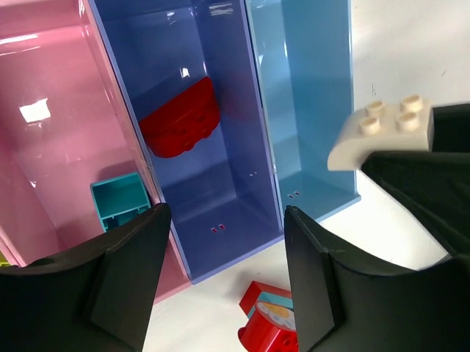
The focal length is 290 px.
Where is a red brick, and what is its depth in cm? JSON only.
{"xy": [178, 121], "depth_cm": 19.2}
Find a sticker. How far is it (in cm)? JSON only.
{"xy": [277, 311], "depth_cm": 26.7}
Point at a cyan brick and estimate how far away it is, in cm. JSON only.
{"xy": [121, 202], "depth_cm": 18.3}
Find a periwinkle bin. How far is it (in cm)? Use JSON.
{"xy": [220, 213], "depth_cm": 24.9}
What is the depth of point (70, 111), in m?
0.19
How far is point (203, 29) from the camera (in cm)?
20.1
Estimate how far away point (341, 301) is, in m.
0.06
